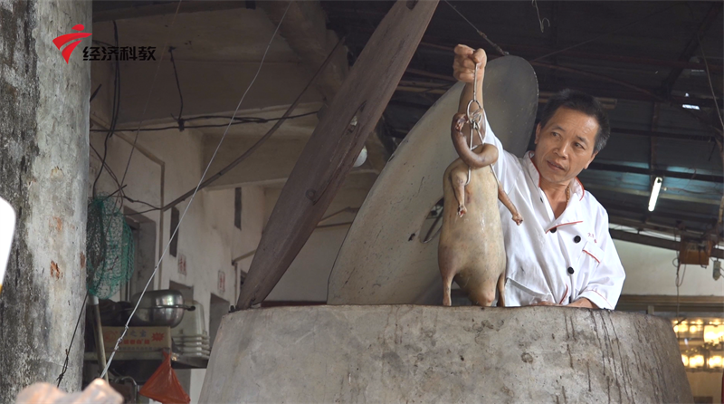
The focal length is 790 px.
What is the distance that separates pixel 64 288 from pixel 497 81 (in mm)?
1705

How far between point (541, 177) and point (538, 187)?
1.3 inches

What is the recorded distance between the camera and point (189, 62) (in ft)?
20.0

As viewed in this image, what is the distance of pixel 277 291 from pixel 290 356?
8.89m

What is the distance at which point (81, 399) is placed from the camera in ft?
2.71

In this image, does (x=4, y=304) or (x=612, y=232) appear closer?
(x=4, y=304)

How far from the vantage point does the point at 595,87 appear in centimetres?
539

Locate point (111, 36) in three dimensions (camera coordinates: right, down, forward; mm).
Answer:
(-1739, -1147, 5465)

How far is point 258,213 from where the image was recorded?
1048cm

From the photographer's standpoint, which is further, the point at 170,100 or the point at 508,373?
the point at 170,100

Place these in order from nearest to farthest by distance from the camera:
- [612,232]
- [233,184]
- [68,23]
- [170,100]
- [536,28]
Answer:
[68,23], [536,28], [170,100], [233,184], [612,232]

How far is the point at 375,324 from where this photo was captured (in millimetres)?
1740

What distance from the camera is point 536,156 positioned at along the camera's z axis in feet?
7.66

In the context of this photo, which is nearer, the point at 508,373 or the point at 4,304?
the point at 508,373

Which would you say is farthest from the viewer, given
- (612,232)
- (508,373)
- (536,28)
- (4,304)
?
(612,232)

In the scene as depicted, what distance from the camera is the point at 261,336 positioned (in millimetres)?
1850

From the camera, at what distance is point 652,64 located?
4.73 metres

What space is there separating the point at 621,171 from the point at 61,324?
532cm

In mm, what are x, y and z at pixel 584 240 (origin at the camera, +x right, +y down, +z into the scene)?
(652, 113, 2309)

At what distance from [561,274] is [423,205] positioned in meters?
0.53

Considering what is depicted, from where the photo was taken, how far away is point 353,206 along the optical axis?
10.0m

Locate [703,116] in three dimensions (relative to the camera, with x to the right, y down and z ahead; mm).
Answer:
(2306, -577, 5309)

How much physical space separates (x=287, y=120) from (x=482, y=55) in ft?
17.7
